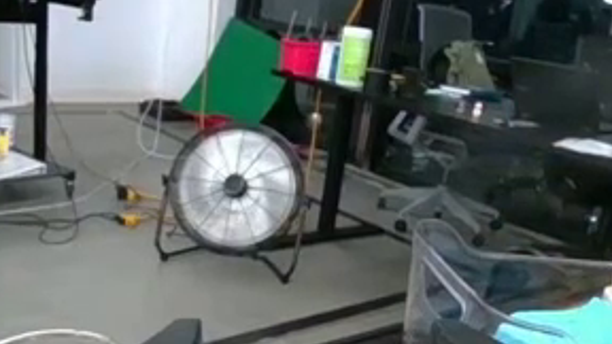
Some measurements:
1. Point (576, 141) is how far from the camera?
2.18 meters.
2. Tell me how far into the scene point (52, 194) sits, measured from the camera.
2.97 meters.
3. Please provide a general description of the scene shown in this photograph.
The photograph shows an indoor workspace with a grey floor, where a round, black-framed object on a stand is positioned beside a dark table. Several containers rest on the table, a green panel leans behind it, and office chairs stand on the right. Cables run across the floor on the left, and a mesh container holding light blue material is visible in the lower right corner.
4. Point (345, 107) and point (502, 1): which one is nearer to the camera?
Point (345, 107).
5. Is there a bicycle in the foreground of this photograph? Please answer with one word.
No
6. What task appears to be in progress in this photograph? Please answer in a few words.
No clear task is visible.
